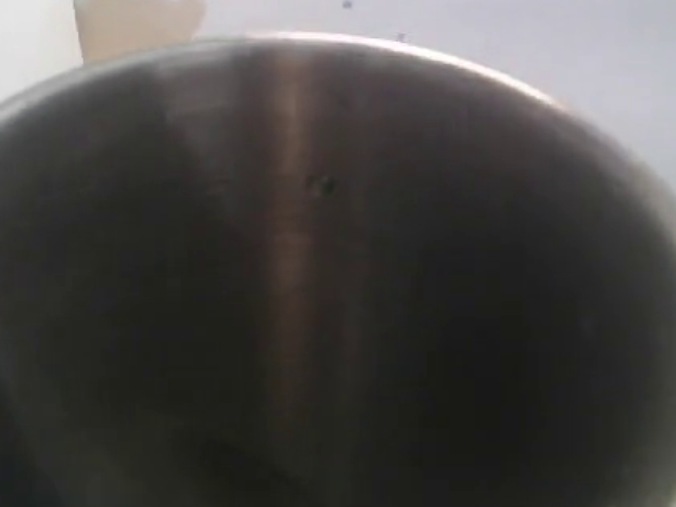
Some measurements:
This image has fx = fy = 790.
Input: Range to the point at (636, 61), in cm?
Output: around 45.5 cm
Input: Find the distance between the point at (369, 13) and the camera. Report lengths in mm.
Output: around 519 mm
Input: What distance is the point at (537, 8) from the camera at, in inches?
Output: around 19.0 in
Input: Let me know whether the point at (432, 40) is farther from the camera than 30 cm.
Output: yes
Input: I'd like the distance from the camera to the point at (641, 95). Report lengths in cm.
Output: around 45.1 cm
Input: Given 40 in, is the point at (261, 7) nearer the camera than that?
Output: yes
